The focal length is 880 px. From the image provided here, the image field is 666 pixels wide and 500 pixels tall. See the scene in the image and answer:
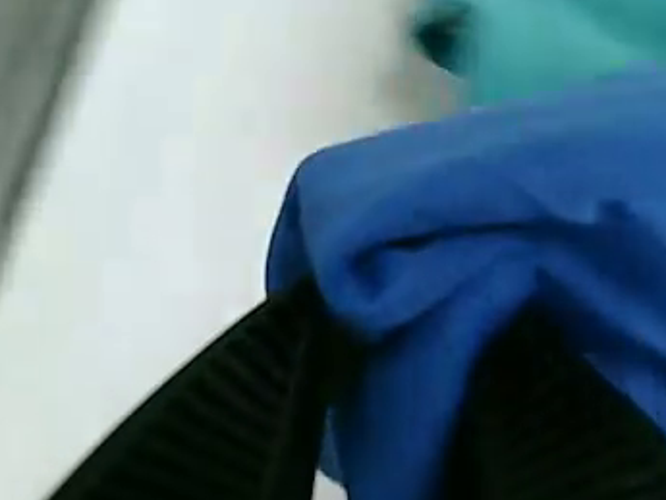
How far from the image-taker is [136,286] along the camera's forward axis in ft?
1.124

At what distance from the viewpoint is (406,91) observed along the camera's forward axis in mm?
297

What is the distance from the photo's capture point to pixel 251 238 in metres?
0.319

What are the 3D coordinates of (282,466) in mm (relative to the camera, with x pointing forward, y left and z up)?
(96, 5, -22)

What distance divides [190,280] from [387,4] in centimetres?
12.3

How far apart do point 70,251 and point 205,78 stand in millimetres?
88

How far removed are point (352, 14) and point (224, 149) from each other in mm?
69

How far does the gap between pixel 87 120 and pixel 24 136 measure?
0.189ft

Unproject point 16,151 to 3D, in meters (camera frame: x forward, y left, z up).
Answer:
(0.408, 0.141, 0.045)

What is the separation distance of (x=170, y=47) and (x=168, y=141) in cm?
3.9

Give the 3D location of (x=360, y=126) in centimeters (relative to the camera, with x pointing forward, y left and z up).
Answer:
(30.3, -0.9, 4.3)

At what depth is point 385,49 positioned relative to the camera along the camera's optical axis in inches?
11.90

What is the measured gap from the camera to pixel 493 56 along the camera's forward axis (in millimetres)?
230

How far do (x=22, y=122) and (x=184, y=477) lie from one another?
13.63 inches

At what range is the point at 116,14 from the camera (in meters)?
0.364

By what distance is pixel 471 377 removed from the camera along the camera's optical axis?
0.113 meters

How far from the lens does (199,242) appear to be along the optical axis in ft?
1.084

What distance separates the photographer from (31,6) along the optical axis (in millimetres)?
403
